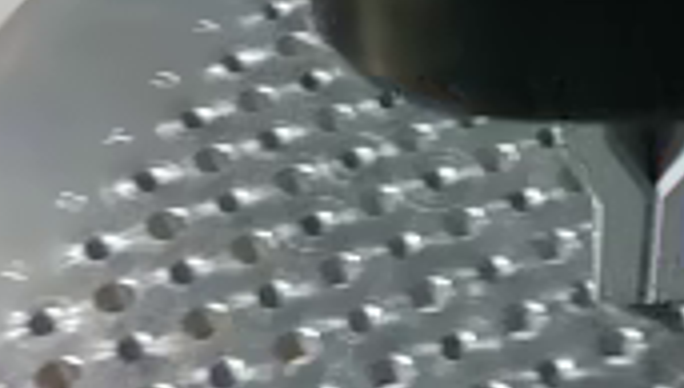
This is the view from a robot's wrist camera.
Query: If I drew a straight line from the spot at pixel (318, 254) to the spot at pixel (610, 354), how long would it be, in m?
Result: Around 0.065 m.
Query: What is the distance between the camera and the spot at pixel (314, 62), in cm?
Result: The spot at pixel (314, 62) sits about 29.7 cm away.
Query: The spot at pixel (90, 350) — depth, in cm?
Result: 25.1 cm from the camera.
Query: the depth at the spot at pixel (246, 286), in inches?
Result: Approximately 10.1 in.
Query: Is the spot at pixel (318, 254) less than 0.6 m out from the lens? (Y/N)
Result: Y.
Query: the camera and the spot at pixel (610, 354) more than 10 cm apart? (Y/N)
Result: Y.
